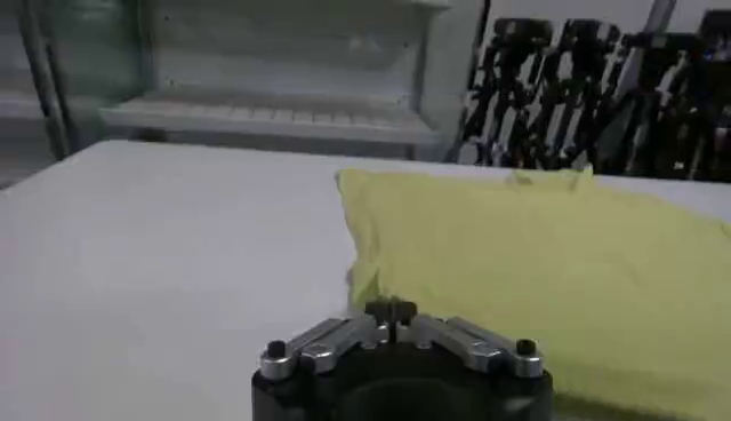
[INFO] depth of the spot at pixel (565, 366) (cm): 25
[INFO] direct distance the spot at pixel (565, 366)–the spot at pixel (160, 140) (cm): 141
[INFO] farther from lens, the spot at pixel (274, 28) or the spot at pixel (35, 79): spot at pixel (274, 28)
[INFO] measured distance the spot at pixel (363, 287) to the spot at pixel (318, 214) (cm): 14
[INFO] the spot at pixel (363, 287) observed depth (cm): 31
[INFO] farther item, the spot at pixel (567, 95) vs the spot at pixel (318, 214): spot at pixel (567, 95)
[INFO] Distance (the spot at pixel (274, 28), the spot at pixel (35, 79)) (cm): 67
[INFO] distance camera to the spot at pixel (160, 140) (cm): 131
